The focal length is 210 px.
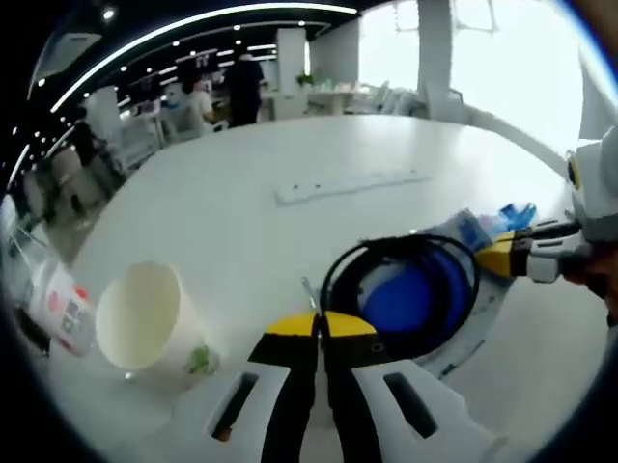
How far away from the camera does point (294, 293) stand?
0.167 m

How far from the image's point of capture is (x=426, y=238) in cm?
16.1

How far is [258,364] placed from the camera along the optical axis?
0.063m

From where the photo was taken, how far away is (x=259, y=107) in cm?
211.6

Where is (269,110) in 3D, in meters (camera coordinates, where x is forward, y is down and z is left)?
(2.530, -1.640, 0.673)

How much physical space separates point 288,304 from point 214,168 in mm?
352

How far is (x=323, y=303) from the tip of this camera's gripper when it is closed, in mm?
15

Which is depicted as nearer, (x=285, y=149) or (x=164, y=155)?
(x=285, y=149)

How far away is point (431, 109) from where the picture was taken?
97.0 cm

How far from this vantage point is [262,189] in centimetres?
30.4

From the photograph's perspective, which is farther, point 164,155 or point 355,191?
point 164,155

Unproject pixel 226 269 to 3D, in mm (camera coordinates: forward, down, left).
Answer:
(187, 44, 90)

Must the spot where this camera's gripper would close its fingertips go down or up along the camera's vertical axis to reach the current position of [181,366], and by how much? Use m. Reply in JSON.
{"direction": "down", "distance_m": 0.023}

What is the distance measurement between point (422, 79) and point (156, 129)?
363.0cm

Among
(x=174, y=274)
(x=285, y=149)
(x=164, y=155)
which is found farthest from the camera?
(x=164, y=155)

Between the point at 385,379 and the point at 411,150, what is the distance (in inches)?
19.94

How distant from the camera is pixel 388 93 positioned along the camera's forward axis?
184.9 centimetres

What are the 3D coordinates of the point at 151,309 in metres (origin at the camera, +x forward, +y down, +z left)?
(0.073, 0.043, 0.086)

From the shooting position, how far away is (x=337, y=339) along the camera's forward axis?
0.082 meters

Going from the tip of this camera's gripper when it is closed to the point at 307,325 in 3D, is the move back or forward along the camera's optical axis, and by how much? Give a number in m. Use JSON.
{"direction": "back", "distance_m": 0.029}

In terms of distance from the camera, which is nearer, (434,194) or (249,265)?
(249,265)

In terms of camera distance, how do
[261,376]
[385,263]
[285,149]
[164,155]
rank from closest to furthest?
1. [261,376]
2. [385,263]
3. [285,149]
4. [164,155]

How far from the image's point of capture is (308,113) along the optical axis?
283.6cm

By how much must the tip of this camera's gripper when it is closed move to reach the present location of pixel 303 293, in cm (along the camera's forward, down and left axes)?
(4.3, 0.7, 0.9)

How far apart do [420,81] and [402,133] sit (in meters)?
2.566

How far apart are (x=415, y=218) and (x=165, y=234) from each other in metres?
0.338

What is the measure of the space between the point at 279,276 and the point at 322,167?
23.6 centimetres
